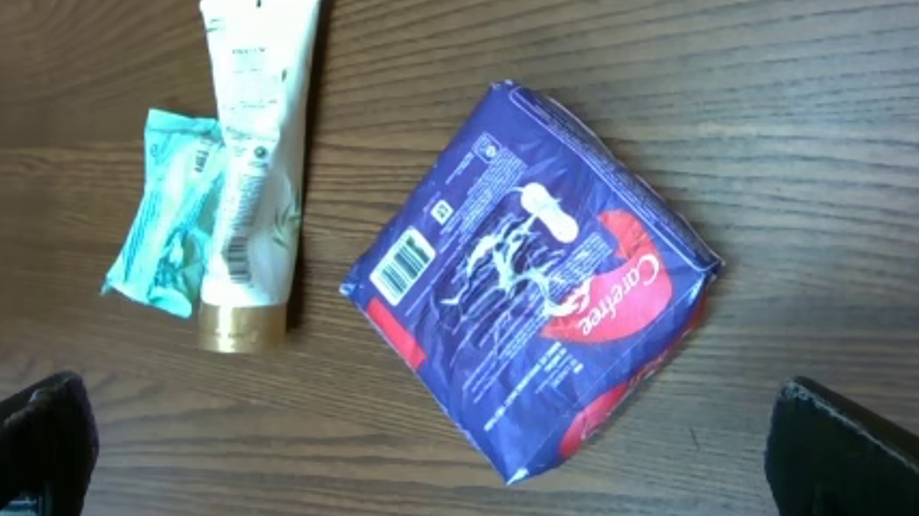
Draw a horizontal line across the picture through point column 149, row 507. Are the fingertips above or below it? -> Above
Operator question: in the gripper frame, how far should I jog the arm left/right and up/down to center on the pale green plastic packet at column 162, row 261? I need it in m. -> 0.154m to the left, then 0.150m down
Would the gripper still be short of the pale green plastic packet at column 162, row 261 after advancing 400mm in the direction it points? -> No
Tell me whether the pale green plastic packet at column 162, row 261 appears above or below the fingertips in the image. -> Above
